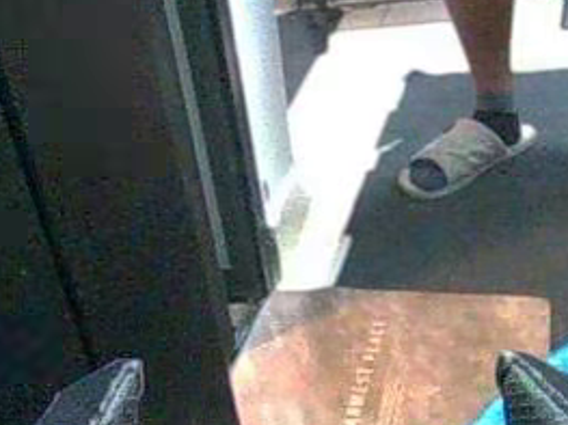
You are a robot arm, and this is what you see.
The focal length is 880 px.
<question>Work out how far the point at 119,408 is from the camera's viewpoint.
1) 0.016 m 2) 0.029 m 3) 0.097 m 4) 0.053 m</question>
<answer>3</answer>
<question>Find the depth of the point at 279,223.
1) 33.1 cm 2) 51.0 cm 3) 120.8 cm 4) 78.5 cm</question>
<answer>3</answer>
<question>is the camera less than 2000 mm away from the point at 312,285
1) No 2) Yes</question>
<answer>2</answer>
